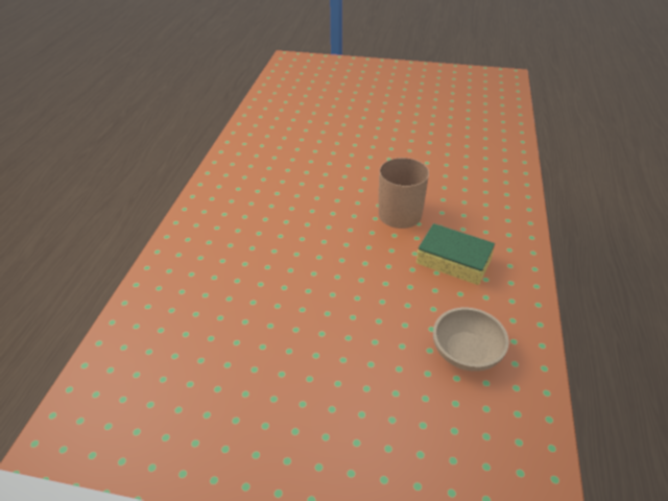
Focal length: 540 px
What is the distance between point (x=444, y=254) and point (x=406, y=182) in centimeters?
17.7 centimeters.

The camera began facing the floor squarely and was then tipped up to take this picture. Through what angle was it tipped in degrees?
47°.

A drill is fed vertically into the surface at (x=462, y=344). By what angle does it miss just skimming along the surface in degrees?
90°.

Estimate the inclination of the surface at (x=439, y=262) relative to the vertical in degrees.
1°.

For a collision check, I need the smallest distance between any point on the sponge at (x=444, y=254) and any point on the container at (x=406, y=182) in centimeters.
4.0 centimeters.

